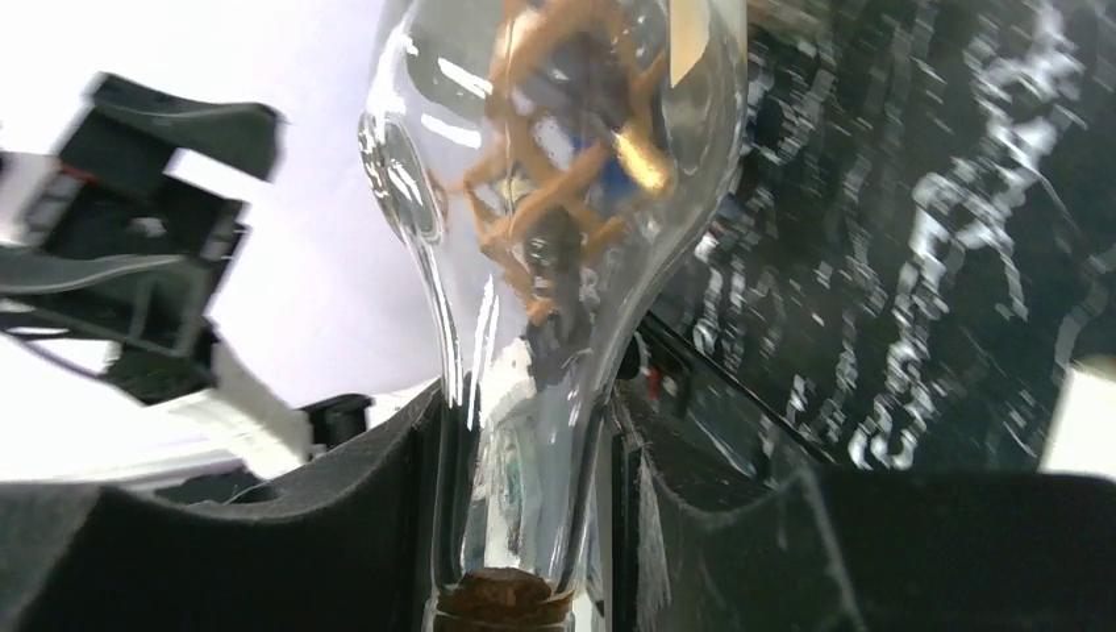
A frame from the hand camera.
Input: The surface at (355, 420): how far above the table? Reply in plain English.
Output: Its height is 343 mm.
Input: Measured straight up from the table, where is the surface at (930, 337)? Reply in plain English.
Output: Its height is 0 mm.
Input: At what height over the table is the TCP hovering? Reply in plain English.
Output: The tips are 285 mm up.
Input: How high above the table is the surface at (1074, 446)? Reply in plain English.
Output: It's 34 mm up.
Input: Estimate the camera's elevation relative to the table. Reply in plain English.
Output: It's 324 mm up.
